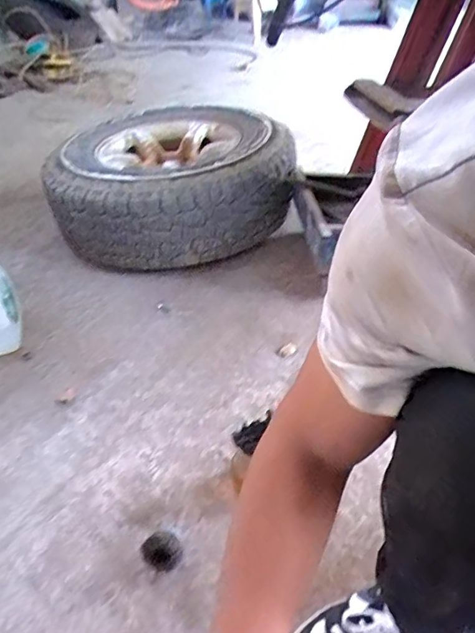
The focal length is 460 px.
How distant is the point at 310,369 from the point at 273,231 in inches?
36.63

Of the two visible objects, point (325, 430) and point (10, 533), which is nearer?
point (325, 430)

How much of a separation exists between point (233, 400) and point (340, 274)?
0.618m

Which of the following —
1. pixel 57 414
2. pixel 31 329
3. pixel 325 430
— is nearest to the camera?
pixel 325 430

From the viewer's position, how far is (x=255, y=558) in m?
0.366

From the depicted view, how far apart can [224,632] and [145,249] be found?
0.920m

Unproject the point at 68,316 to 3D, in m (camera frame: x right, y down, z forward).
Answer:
(-0.416, -0.001, 1.128)

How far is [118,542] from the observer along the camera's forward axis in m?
0.661

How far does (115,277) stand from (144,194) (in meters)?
0.240

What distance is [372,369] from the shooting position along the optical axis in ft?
0.861

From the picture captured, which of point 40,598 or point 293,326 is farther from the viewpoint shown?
point 293,326

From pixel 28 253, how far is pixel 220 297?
0.701m

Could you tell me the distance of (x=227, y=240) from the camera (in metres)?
1.158

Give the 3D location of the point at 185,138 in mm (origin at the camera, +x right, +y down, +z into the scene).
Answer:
(-166, -570, 1466)

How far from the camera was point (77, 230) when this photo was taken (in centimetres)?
121.9

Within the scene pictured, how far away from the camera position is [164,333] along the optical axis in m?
1.021

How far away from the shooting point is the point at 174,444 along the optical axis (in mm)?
783

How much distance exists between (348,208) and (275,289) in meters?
0.312

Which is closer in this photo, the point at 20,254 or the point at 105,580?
the point at 105,580

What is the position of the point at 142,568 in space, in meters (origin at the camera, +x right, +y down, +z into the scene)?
(-0.130, 0.344, 0.628)

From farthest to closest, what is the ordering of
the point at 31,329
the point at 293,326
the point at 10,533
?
1. the point at 31,329
2. the point at 293,326
3. the point at 10,533

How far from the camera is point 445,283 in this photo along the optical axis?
7.51 inches

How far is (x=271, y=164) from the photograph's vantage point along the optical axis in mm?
1160
